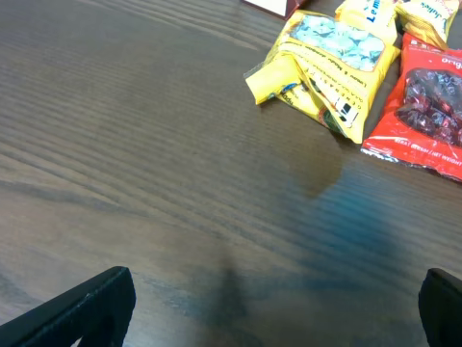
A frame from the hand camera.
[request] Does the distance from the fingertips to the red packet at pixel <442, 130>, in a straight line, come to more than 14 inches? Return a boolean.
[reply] false
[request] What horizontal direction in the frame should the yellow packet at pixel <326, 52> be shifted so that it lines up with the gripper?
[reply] left
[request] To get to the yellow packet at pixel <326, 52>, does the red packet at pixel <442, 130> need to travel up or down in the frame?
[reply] up
